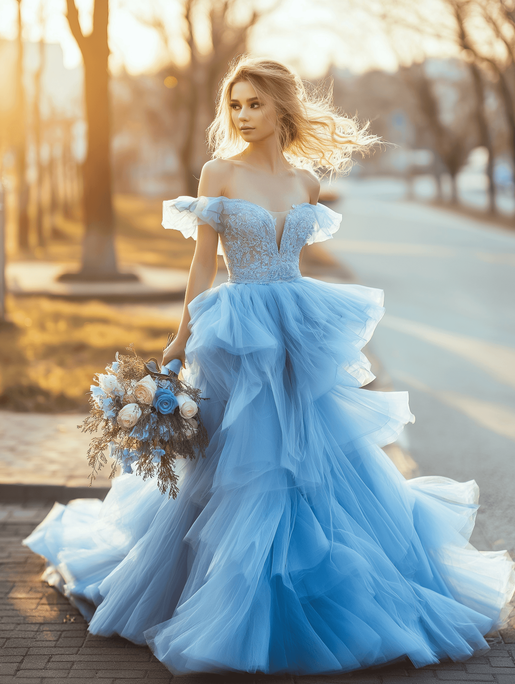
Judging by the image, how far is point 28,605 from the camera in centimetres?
377

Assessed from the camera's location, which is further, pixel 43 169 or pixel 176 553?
pixel 43 169

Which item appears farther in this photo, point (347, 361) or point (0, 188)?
point (0, 188)

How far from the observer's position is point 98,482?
5.17 metres

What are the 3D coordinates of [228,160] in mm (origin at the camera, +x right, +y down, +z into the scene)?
(-130, -804, 3506)

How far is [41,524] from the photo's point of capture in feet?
14.2

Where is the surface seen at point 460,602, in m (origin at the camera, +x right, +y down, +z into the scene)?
(0.90, 1.15, 3.51)

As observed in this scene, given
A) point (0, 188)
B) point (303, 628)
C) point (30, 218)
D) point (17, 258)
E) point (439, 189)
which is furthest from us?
point (439, 189)

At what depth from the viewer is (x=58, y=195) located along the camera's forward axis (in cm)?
3809

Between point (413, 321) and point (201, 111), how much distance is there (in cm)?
3045

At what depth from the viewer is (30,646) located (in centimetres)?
340

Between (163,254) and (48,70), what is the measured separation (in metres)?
15.0

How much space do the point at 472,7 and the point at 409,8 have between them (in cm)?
213

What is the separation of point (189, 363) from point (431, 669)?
1.59 meters

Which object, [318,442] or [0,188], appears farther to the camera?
[0,188]

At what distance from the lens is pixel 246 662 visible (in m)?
2.95

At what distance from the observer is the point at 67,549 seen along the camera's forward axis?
158 inches

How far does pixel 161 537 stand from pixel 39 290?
1133 cm

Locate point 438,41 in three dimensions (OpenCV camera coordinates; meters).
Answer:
(6.62, -10.98, 28.92)

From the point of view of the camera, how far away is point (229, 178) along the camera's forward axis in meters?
3.47

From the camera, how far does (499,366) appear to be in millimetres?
9070

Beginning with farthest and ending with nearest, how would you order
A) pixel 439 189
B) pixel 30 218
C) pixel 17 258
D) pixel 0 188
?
1. pixel 439 189
2. pixel 30 218
3. pixel 17 258
4. pixel 0 188

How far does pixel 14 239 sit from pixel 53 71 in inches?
456
